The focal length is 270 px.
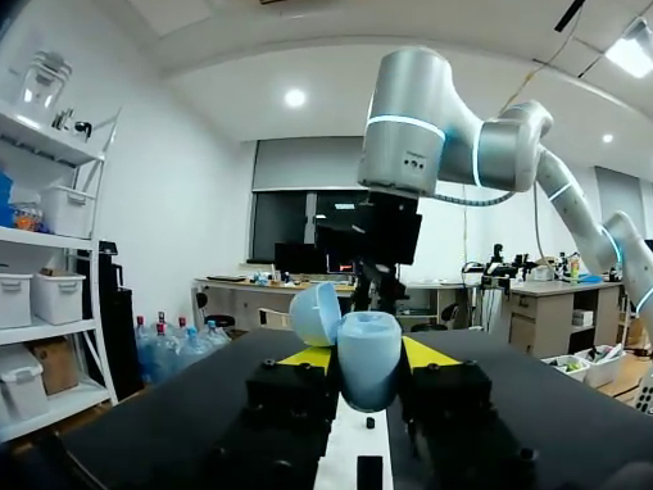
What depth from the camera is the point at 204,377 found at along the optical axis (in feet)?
1.277

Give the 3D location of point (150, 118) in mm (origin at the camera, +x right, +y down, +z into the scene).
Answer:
(-1593, -1061, 1810)

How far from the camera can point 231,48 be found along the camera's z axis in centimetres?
165.2

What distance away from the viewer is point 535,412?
0.220 metres

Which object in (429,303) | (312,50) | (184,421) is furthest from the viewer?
(429,303)

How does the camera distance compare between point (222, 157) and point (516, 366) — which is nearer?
point (516, 366)

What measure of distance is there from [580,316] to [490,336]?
67.19 inches

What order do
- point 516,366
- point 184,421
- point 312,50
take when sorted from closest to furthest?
point 184,421, point 516,366, point 312,50

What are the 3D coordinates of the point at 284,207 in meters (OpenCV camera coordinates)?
(-0.537, -0.469, 3.347)

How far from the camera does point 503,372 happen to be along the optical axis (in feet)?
1.203

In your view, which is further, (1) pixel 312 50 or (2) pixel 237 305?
(2) pixel 237 305

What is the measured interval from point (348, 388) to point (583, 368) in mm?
1821

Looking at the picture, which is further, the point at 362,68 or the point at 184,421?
the point at 362,68

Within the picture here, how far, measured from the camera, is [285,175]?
332.2 centimetres

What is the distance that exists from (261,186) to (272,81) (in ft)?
4.923

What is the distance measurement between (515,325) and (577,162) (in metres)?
3.054

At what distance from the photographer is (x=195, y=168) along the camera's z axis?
256.1 centimetres

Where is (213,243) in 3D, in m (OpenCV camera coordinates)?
(-1.317, -0.015, 2.949)

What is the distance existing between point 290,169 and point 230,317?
192.6cm

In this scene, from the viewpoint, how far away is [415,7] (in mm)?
1164

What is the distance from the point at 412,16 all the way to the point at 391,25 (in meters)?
0.168

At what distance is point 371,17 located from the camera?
1326mm

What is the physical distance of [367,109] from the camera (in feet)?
8.205
